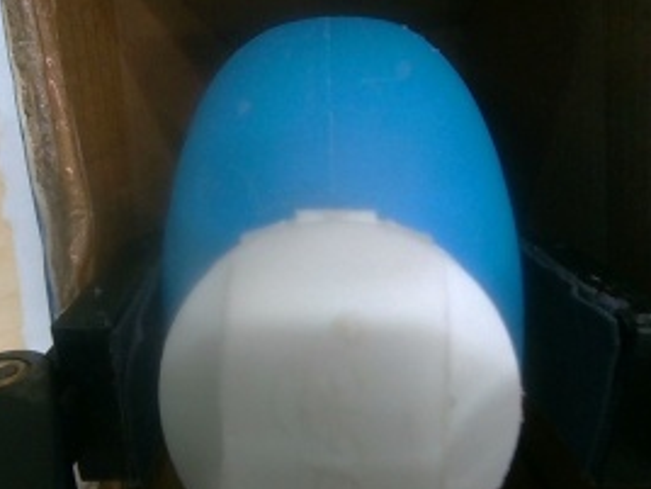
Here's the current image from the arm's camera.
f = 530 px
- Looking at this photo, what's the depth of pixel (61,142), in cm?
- Its depth is about 7.8 cm.
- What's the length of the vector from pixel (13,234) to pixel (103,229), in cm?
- Approximately 22.3 cm.
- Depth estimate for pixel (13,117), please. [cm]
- 25.2 cm.
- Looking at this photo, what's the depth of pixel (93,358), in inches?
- Looks like 2.6 in.
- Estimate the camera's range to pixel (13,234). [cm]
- 26.1 cm from the camera.
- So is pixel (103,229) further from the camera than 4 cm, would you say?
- yes
